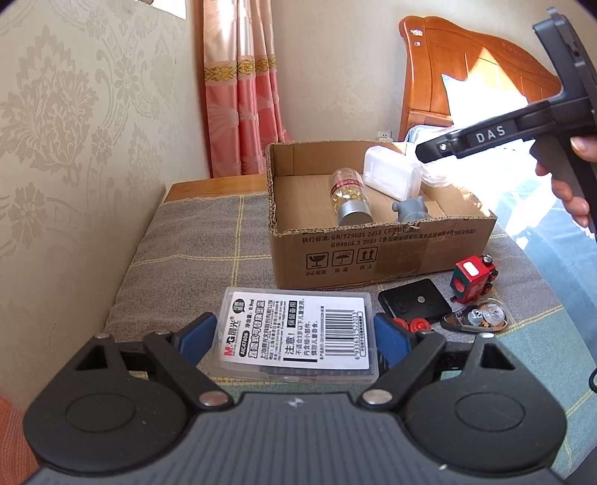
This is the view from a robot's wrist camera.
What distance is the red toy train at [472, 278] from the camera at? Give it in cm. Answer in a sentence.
The depth of the red toy train at [472, 278] is 22.8cm.
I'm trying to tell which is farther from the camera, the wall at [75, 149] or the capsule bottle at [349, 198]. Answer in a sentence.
Comparing the wall at [75, 149] with the capsule bottle at [349, 198], the object at greater depth is the capsule bottle.
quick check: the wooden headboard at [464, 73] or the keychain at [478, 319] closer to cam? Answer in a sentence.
Comparing how far the wooden headboard at [464, 73] and the keychain at [478, 319] are from the camera, the nearer is the keychain.
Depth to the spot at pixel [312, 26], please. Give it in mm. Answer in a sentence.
Looking through the camera, the spot at pixel [312, 26] is about 1029mm away.
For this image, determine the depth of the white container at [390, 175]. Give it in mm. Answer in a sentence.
The white container at [390, 175] is at a depth of 379mm.
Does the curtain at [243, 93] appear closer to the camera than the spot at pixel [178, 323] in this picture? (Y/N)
N
